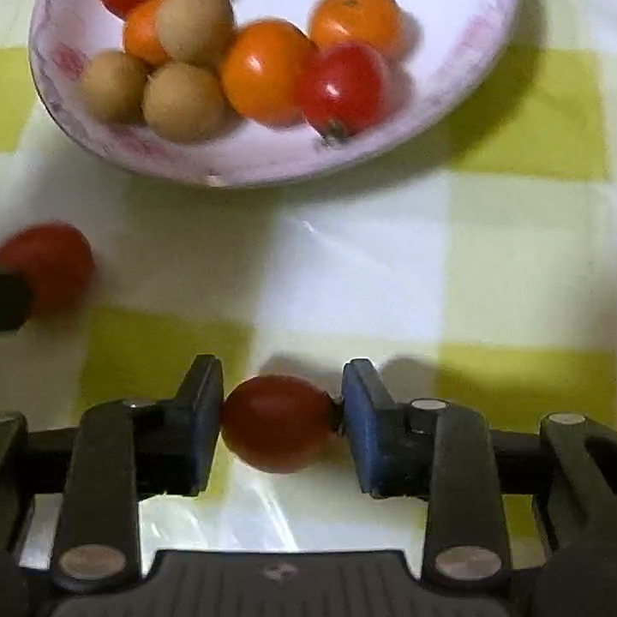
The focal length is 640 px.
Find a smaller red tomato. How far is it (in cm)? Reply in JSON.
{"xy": [342, 92], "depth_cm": 18.2}
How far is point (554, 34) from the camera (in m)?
0.220
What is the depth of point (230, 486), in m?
0.178
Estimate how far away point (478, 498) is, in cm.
6.9
